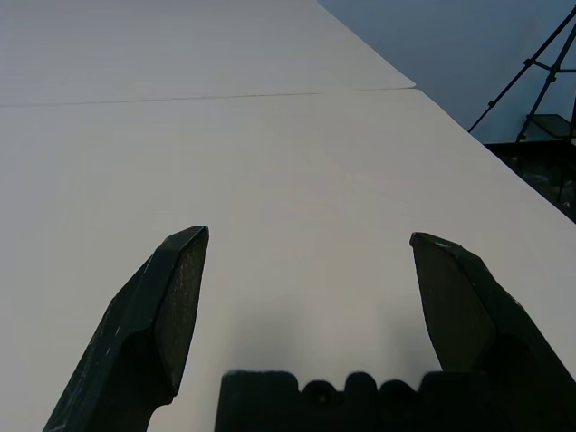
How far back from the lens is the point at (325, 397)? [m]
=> approximately 0.062 metres
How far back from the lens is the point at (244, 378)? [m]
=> approximately 0.061 metres
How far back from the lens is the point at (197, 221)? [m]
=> approximately 0.220 metres
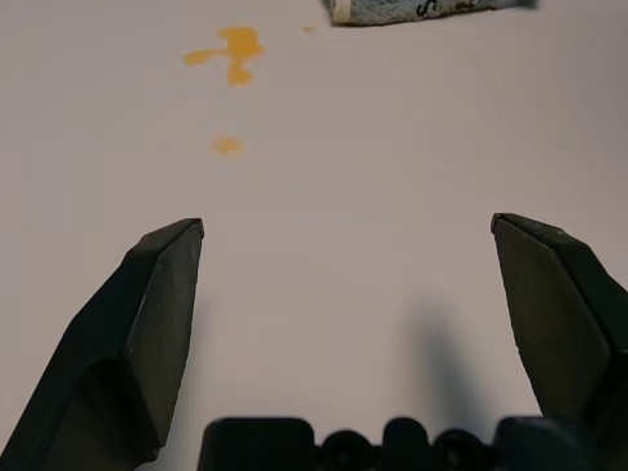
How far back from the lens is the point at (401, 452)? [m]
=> approximately 0.064 metres
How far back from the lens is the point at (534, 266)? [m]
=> approximately 0.109 metres
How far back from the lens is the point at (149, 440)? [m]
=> approximately 0.083 metres
